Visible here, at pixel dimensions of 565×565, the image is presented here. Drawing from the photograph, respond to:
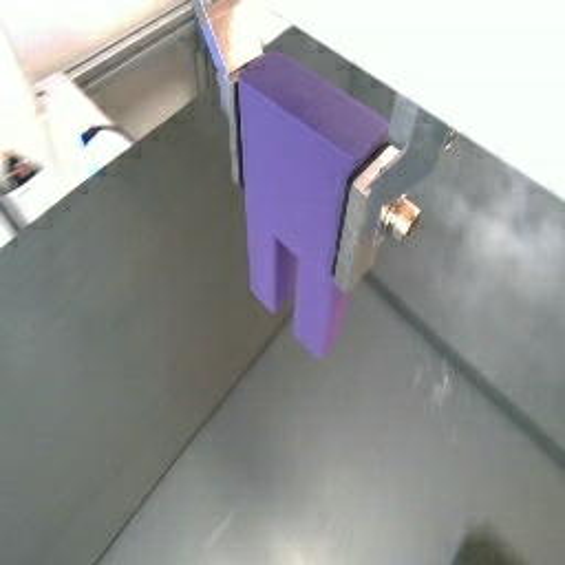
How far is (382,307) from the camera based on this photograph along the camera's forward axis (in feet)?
1.44

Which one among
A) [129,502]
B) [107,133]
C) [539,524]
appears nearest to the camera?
[129,502]

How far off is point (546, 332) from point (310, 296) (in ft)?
1.10

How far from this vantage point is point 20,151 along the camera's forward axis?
0.34 meters

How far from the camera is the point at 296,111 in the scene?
0.12 metres

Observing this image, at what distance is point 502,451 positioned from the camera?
37.3 cm

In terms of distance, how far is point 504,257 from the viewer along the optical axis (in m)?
0.38

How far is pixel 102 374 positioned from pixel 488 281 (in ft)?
1.33

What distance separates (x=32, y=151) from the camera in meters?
0.35

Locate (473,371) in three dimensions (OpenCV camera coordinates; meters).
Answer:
(0.232, 0.077, 0.403)

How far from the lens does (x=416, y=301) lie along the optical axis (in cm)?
42.6

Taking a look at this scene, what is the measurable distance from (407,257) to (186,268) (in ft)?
0.87

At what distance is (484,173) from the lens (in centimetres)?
38.7

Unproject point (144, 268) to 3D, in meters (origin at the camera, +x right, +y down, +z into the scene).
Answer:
(-0.119, -0.011, 0.313)

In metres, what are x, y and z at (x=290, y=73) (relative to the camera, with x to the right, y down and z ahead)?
(0.005, -0.061, 0.132)

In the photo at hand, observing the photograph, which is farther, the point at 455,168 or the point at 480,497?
the point at 455,168

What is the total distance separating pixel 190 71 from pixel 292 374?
24.97 inches

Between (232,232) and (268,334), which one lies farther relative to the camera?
(268,334)

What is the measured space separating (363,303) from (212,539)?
26.3 cm

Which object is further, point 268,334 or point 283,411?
point 268,334

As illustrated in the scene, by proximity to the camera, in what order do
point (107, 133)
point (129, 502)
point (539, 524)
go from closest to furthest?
point (129, 502) → point (539, 524) → point (107, 133)

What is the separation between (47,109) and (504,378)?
69.3 centimetres

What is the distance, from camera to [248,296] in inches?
15.04
